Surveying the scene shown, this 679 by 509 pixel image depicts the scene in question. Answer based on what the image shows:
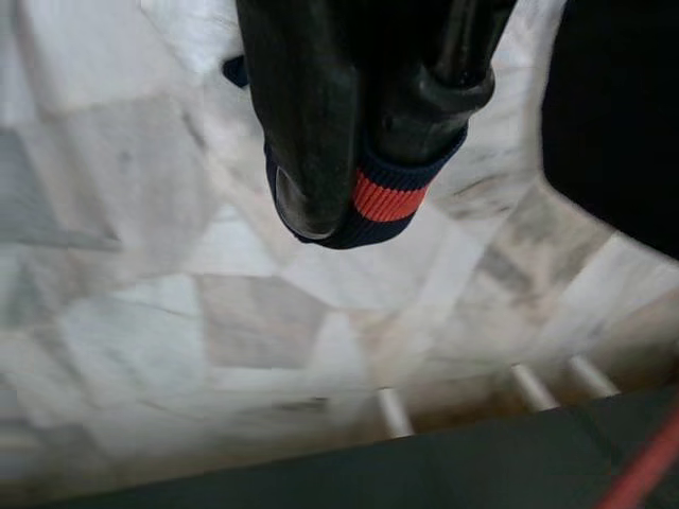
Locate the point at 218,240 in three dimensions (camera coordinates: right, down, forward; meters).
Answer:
(-0.221, -0.035, 0.759)

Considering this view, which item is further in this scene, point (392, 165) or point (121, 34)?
point (121, 34)

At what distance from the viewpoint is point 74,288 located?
764mm

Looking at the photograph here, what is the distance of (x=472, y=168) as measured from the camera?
2.639 ft

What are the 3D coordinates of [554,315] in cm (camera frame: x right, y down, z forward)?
(53.7, 14.2, 106.5)

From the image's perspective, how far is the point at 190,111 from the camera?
63.0 cm

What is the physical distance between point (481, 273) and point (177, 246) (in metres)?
0.63

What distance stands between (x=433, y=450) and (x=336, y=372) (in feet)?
0.90

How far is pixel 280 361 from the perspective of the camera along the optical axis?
3.042 ft

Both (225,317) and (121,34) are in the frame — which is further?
(225,317)

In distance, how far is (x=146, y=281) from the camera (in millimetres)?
778

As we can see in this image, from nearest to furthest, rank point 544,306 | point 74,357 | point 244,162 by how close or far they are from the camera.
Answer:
point 244,162 → point 74,357 → point 544,306

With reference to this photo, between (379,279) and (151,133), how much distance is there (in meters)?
0.50

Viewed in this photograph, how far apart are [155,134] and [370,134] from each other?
0.66 meters

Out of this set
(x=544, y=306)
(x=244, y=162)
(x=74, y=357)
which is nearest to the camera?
(x=244, y=162)

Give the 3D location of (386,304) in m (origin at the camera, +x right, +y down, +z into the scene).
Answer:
(0.098, 0.098, 0.918)

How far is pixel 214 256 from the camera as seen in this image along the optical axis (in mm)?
775

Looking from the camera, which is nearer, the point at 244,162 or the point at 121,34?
the point at 121,34

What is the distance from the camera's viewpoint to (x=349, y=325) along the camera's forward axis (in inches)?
36.33

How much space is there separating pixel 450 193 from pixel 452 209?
0.115 ft

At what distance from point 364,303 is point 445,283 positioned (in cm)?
18.4

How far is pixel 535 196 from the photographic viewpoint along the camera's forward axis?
86.9cm

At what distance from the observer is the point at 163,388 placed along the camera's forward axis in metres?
0.89
